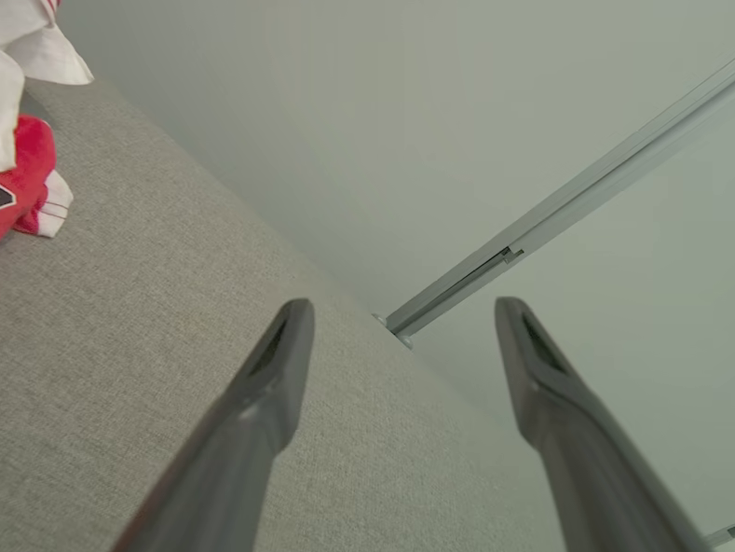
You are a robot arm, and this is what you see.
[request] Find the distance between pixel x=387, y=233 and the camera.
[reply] 73.1 centimetres
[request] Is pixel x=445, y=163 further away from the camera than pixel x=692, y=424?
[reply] no
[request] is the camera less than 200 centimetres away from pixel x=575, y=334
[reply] yes
